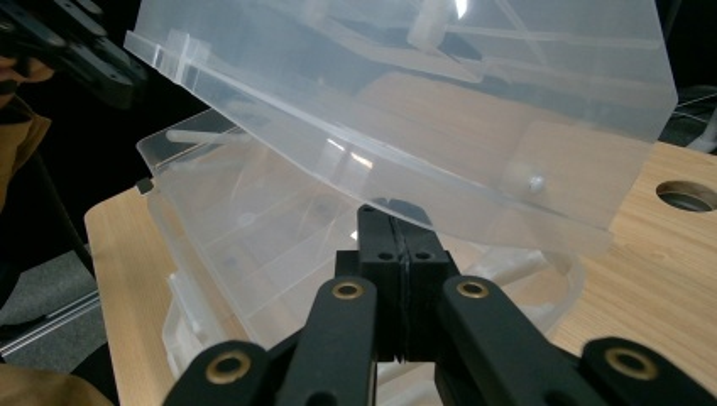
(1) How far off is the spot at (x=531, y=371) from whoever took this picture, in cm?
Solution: 5.1 centimeters, roughly.
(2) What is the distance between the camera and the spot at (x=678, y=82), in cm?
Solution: 170.5 centimeters or so.
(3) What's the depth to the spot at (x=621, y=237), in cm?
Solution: 33.6 centimeters or so.
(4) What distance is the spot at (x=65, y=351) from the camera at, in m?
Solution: Looks like 1.098 meters.
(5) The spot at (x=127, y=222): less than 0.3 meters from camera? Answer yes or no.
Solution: No.
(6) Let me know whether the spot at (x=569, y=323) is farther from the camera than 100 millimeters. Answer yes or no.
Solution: Yes.
